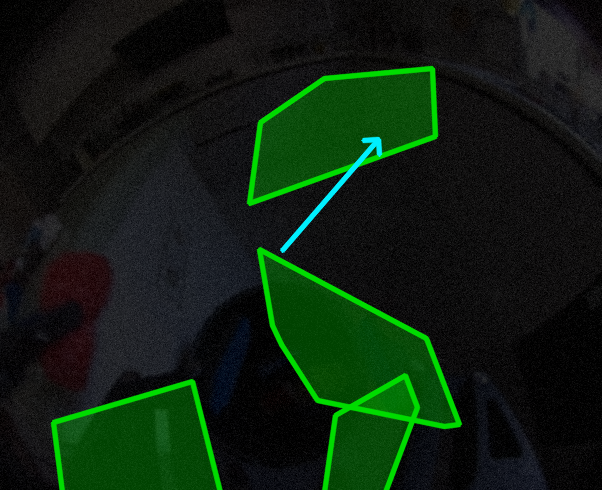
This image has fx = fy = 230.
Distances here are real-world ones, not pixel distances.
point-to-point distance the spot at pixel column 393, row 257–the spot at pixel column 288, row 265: 52.0 cm
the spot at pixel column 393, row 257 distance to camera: 104.9 cm
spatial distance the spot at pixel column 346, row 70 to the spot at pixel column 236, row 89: 76.8 cm
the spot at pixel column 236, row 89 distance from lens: 119.1 cm
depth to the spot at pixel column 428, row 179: 109.2 cm
